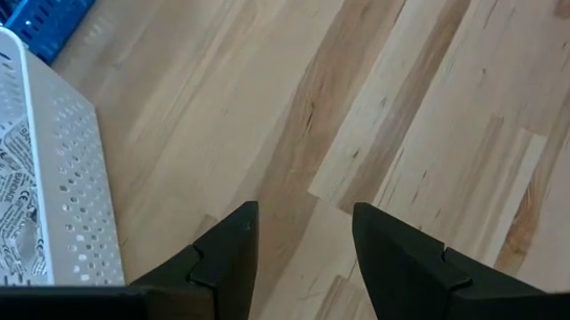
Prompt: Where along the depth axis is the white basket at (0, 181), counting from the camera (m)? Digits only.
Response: 0.231

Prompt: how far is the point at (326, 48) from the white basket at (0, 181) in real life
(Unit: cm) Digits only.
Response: 25.8

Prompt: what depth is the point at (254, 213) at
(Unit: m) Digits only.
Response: 0.096

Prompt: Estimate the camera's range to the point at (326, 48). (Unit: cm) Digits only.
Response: 26.4

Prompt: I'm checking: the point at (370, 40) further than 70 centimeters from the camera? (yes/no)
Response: no

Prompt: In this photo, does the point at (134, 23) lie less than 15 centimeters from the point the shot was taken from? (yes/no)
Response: no

